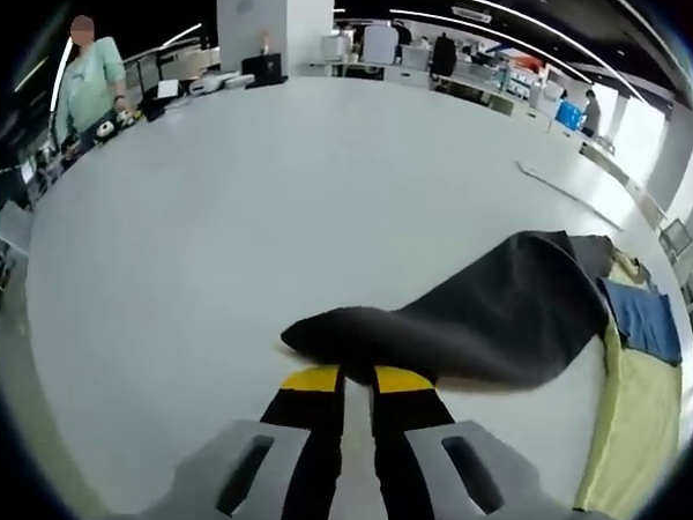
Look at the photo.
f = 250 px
What depth does the camera see the point at (411, 270) at? Give it in cm. Roughly is fine. Just the number.
17
What's the distance to the point at (251, 261) from the camera position? Give it in cm. Roughly is fine. Just the number.
17
I want to know how far the point at (332, 281) is from the point at (499, 126). Give it in cm. Roughly is fine. Just the number.
66
Looking at this photo, what's the depth of the point at (243, 227)? Give it in cm. Roughly is fine. Just the number.
20
What's the camera depth reading for the point at (332, 281)? Give it in cm. Roughly is fine. Just the number.
16
Range to the point at (496, 125)? Give it in cm. Roughly is fine. Just the number.
50
